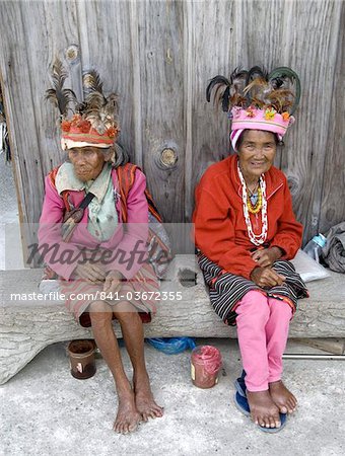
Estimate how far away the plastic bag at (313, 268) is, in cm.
299.8
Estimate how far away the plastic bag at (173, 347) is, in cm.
300.8
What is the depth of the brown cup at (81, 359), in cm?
279.3
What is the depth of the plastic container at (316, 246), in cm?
329.9
